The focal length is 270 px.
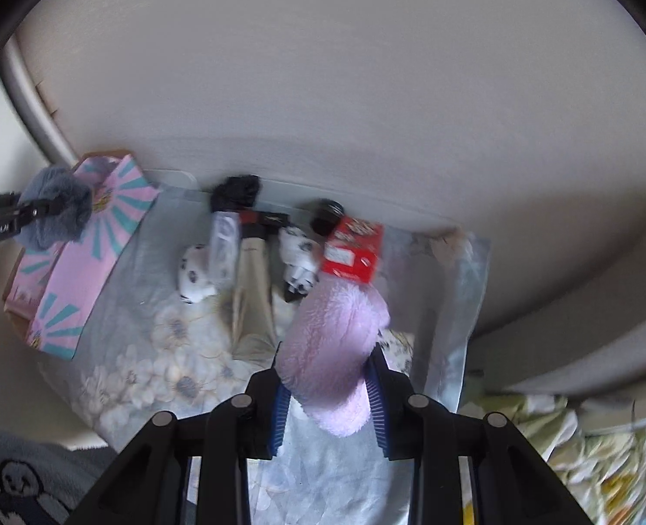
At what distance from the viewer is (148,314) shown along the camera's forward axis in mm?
282

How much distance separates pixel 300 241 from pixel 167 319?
0.620ft

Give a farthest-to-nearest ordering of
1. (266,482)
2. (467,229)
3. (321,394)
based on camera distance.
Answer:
(467,229)
(266,482)
(321,394)

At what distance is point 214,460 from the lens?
4.8cm

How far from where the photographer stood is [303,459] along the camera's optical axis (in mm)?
215

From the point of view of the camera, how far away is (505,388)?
0.949ft

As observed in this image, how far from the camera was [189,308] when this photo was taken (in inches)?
11.24

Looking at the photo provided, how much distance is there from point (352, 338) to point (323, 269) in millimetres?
138

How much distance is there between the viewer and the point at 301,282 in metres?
0.264

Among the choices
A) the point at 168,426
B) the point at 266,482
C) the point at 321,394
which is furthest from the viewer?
the point at 266,482

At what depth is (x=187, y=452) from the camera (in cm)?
5.8

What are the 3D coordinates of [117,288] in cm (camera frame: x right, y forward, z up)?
(-29.1, 29.5, -3.3)

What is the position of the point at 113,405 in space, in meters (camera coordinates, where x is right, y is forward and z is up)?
(-0.262, 0.219, -0.172)

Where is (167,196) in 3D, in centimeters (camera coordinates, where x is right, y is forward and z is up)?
(-24.4, 36.1, 10.6)

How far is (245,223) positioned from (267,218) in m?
0.026

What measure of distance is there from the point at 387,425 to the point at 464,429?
0.025m

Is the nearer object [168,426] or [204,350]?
[168,426]

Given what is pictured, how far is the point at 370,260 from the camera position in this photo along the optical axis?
240 mm

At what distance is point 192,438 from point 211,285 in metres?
0.234

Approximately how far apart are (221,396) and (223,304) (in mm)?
102

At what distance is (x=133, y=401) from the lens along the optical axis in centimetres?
22.7

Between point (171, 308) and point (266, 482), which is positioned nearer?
point (266, 482)

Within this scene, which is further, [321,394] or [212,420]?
[321,394]
